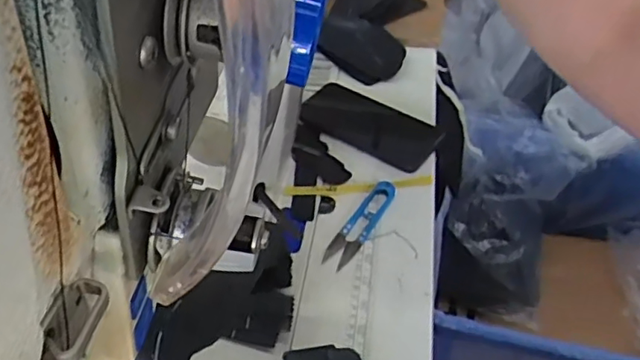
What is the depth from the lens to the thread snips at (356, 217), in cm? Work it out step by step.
Edges: (388, 181), (323, 263)
Actual size across the view: about 10.2 cm
Size in pixels = sqrt((388 - 323)^2 + (263 - 181)^2) = 105 px
Focal length: about 580 px
Depth = focal length * actual size / size in pixels = 580 * 10.2 / 105 = 56.3 cm
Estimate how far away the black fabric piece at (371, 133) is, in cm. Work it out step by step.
Edges: (305, 100), (430, 155)
Actual size across the view: about 15.6 cm
Size in pixels = sqrt((430 - 305)^2 + (155 - 100)^2) = 137 px
Depth = focal length * actual size / size in pixels = 580 * 15.6 / 137 = 66.0 cm
